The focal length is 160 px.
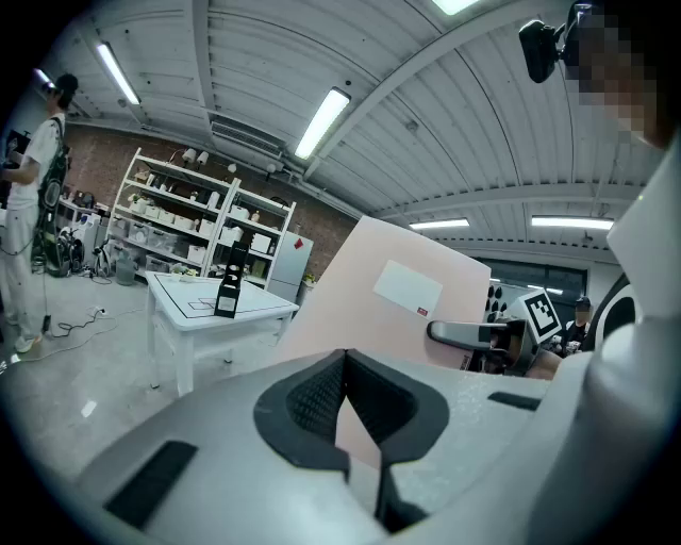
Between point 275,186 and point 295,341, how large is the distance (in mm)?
3555

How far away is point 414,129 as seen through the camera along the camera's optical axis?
55.04 inches

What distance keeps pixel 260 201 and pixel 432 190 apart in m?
2.962

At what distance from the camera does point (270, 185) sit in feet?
9.525

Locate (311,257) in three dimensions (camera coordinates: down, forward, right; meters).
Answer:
(-0.312, 3.525, -0.690)

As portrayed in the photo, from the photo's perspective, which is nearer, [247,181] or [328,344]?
[328,344]

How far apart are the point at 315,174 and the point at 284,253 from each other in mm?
1851

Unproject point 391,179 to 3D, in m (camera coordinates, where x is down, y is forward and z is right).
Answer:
(-1.608, 2.530, 0.853)

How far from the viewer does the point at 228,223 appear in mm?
2558

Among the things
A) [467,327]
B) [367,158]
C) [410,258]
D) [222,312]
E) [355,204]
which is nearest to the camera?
[467,327]

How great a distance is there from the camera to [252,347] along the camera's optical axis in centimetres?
166.1

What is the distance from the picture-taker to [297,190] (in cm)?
317.5

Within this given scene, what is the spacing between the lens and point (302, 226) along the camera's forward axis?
10.990 feet

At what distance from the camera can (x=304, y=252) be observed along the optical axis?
280.7 centimetres

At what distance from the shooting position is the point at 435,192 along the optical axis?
2.389 m

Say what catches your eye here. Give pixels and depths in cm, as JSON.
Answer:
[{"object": "folder", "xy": [394, 310], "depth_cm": 20.1}, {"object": "file holder", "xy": [228, 290], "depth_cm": 56.3}]

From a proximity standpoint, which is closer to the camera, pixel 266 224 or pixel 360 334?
pixel 360 334

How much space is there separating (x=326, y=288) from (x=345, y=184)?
3.481 m
